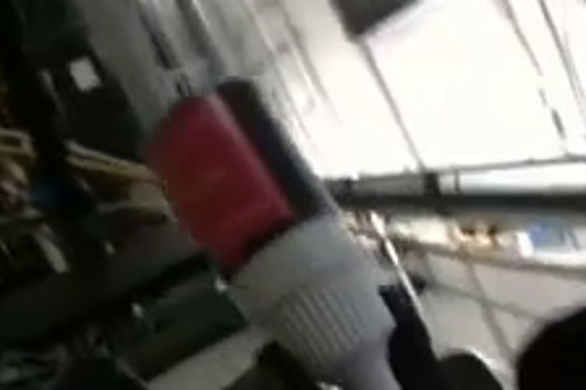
gripper opening for the red cap - 1.4 centimeters
depth to the whitish food coloring bottle - 10.9 centimeters
